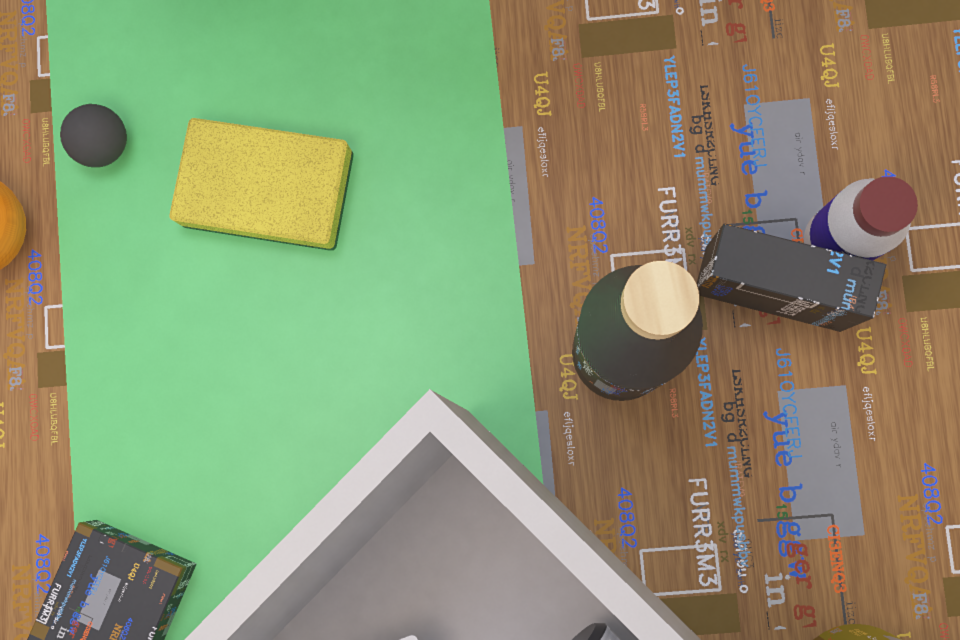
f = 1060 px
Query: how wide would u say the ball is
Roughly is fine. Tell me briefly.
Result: Best guess: 4 centimetres.
